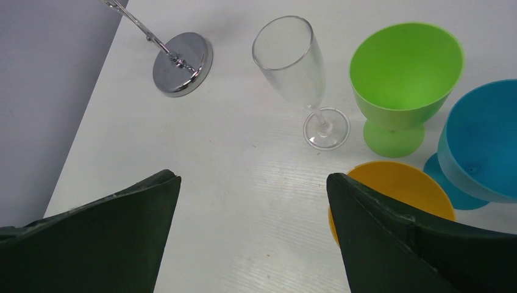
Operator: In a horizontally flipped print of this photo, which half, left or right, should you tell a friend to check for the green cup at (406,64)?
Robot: left
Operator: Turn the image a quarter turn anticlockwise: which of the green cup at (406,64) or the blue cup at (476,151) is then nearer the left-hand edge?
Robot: the green cup
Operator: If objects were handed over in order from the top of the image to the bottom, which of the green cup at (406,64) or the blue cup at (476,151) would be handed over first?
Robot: the green cup
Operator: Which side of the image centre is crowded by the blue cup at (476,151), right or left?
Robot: right
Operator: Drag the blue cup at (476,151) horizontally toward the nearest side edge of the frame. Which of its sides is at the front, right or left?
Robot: right
